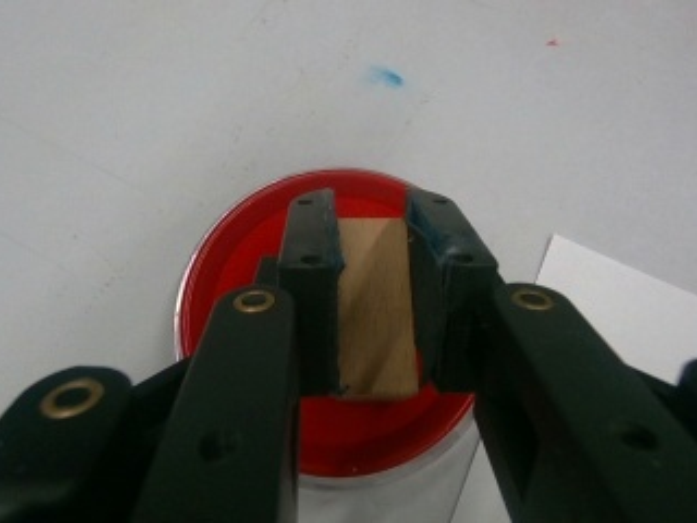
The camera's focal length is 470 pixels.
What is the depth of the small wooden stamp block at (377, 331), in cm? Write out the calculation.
Real size ≈ 3.7 cm
Endpoints: (377, 219), (377, 399)
Size in pixels = 399 - 219 = 180 px
Depth = focal length × real size / size in pixels = 470 × 3.7 / 180 = 9.7 cm
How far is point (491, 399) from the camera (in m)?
0.078
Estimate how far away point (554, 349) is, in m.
0.064
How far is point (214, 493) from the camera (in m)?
0.045
